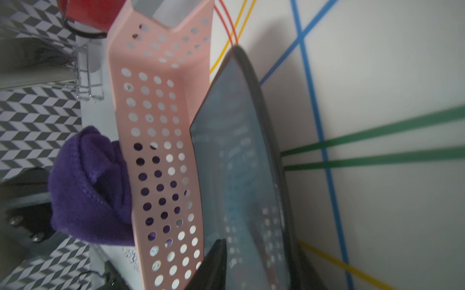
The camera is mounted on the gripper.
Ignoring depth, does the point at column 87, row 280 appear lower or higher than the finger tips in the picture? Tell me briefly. In the picture, the point at column 87, row 280 appears lower than the finger tips.
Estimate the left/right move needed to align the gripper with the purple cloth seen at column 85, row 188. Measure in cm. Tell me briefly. About 12.5 cm left.
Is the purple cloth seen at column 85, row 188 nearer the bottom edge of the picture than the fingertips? No.
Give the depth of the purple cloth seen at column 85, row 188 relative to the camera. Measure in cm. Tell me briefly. 12.9 cm, roughly.
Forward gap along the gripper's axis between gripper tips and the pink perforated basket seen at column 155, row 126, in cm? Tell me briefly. Roughly 10.8 cm ahead of the tips.
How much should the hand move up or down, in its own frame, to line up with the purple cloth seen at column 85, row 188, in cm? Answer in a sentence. I'd say 0.5 cm up.
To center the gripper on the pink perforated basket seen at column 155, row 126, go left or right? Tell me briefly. Looks like left.
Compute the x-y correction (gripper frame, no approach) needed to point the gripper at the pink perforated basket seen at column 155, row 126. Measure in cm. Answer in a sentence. Go 9.6 cm left and 3.0 cm up.
